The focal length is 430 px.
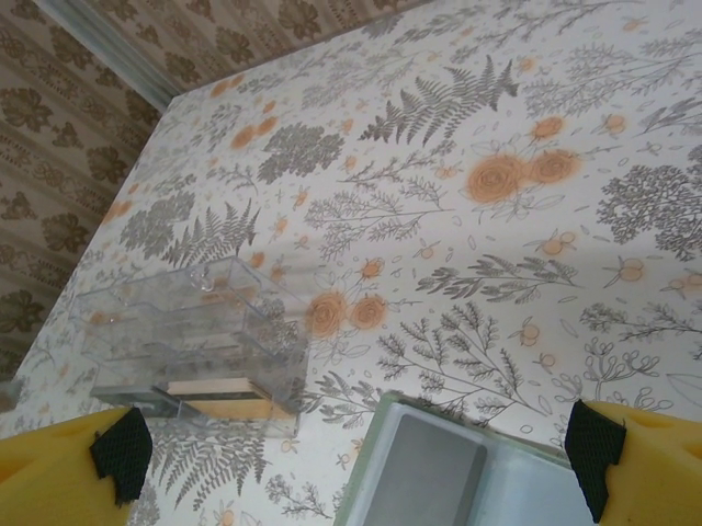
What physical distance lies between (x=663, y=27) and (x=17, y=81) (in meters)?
0.821

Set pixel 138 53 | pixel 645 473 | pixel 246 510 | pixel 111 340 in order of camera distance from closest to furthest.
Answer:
pixel 645 473 < pixel 246 510 < pixel 111 340 < pixel 138 53

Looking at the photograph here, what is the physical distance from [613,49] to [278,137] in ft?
1.166

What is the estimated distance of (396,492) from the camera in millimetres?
248

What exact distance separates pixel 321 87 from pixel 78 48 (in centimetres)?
48.7

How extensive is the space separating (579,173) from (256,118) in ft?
1.393

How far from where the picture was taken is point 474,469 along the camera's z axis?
0.233 meters

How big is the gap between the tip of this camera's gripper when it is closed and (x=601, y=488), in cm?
4.9

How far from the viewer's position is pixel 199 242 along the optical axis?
50.5 centimetres

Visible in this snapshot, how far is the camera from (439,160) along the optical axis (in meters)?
0.370

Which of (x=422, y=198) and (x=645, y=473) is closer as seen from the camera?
(x=645, y=473)

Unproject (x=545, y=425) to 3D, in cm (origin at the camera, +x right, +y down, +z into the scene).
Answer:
(10.6, 9.1, 23.6)

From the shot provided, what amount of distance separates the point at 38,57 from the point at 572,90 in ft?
2.535

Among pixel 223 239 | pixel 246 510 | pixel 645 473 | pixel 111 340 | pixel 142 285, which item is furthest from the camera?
pixel 223 239

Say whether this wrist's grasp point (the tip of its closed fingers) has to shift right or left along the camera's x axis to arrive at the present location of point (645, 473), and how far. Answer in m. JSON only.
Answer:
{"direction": "right", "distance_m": 0.048}

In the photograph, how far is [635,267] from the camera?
25.0cm

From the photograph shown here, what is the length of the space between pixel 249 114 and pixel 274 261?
0.917 feet

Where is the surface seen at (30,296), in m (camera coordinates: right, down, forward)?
(-0.503, 0.052, 0.657)

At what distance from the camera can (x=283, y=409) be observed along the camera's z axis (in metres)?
0.310

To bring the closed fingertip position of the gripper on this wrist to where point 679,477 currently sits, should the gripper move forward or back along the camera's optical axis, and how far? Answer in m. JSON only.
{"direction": "back", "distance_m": 0.029}

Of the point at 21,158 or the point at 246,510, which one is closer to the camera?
the point at 246,510

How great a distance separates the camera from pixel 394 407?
0.275 metres

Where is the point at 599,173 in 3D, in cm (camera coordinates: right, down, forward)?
(16.7, -6.1, 28.9)

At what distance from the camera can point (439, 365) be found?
0.931 feet

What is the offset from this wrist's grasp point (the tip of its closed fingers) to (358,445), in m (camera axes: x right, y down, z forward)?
(0.001, 0.086, 0.191)

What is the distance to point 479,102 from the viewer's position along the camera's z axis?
0.379 metres

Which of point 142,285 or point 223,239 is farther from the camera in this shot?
point 223,239
